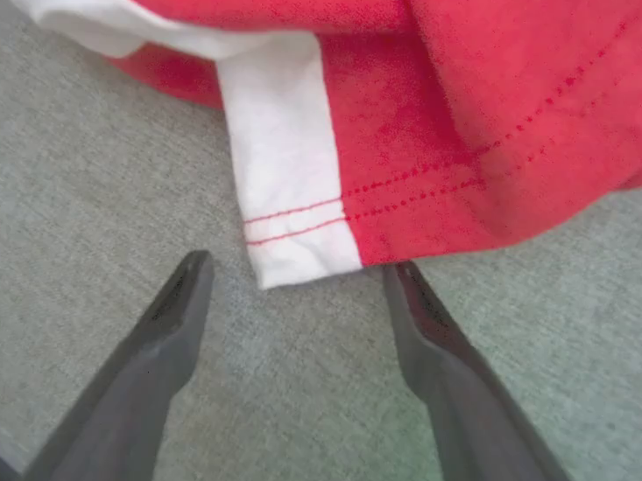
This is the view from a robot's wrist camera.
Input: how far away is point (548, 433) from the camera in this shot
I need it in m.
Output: 0.098 meters
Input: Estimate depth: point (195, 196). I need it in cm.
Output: 11.1 centimeters
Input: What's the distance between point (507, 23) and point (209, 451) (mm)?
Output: 113 millimeters
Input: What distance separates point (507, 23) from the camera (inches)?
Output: 3.3 inches
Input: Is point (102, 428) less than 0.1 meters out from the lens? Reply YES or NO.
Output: YES
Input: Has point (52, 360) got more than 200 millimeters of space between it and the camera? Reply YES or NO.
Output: NO
